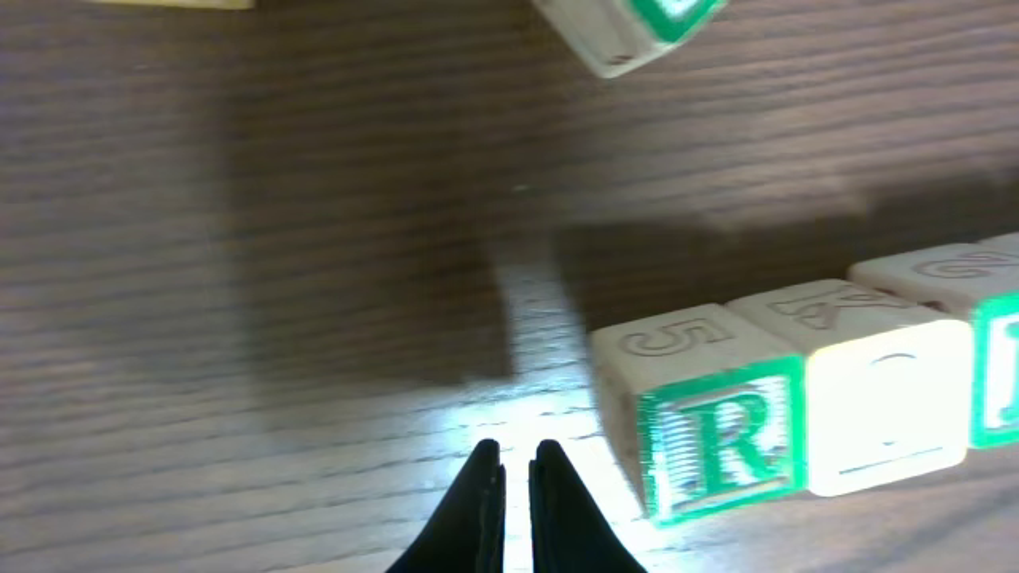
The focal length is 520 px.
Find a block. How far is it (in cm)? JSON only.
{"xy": [698, 374], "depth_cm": 8.4}
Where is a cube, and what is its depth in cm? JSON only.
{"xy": [957, 277], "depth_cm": 9.7}
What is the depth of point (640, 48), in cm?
7.6
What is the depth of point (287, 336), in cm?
10.4
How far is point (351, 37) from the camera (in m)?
0.093
